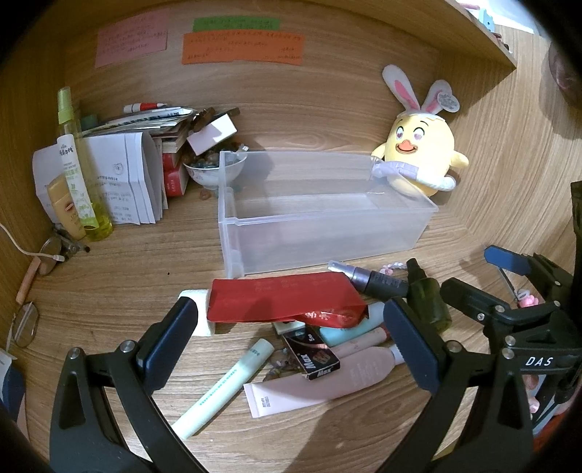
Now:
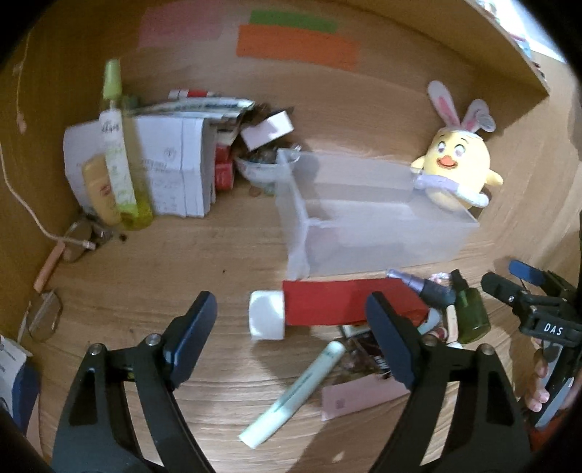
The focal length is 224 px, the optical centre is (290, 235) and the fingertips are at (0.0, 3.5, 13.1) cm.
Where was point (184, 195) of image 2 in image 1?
[135, 205]
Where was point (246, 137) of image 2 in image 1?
[191, 143]
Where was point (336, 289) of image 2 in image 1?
[266, 286]
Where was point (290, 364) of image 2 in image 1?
[221, 360]
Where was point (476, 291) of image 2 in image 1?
[435, 282]
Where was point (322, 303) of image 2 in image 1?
[248, 301]
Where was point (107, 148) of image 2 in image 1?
[66, 168]
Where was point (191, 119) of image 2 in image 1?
[132, 134]
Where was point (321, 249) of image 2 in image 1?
[258, 248]
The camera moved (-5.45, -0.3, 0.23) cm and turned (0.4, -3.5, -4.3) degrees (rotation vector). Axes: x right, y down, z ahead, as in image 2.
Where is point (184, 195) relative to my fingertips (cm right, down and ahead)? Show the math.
Same point in image 1: (135, 205)
Lens distortion: too large to triangulate
Depth by eye: about 25.2 cm
Right of the camera: about -13.1 cm
Down from the camera: about -5.0 cm
Offset = (right, down, depth) - fingertips = (-13.1, -5.0, 25.2) - (0.0, 3.5, 13.1) = (-13.1, -8.5, 12.1) cm
If I closed now, would that point be between the fingertips? no
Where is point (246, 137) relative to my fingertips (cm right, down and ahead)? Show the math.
Same point in image 1: (191, 143)
Lens distortion: too large to triangulate
Depth by eye: about 29.8 cm
Right of the camera: about -6.4 cm
Down from the camera: about -14.1 cm
Offset = (right, down, depth) - fingertips = (-6.4, -14.1, 29.8) - (0.0, 3.5, 13.1) = (-6.4, -17.6, 16.7) cm
If I closed now, would that point be between the fingertips? no
